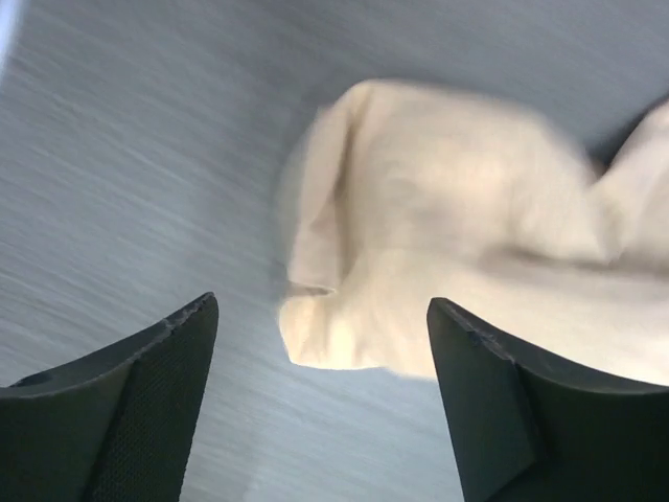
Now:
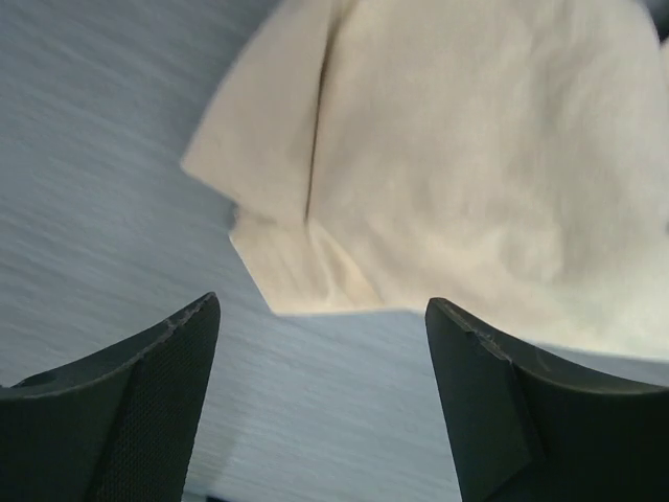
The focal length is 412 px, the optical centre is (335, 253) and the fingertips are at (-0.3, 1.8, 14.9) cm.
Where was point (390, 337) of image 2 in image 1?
[391, 396]
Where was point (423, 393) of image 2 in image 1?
[420, 451]
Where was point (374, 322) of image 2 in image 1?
[378, 382]
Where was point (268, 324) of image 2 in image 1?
[285, 380]
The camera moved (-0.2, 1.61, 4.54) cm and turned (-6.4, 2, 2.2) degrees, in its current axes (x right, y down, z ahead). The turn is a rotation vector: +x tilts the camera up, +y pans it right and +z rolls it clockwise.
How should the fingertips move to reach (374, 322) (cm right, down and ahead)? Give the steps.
In image 1: (378, 382)
Lens distortion: small, but the shift is too small to rely on once the turn is undone
Estimated depth ≈ 27.0 cm
Right of the camera = (x − centre x) × depth ÷ focal length = (374 − 335) × 27.0 ÷ 412 = 2.6 cm
Down from the camera = (y − centre y) × depth ÷ focal length = (322 − 253) × 27.0 ÷ 412 = 4.5 cm
Offset = (right, down, depth) − fingertips = (2.6, 4.5, 27.0) − (-0.3, 1.8, 14.9) = (2.9, 2.7, 12.1) cm
Would closing now pinch that exact spot? no
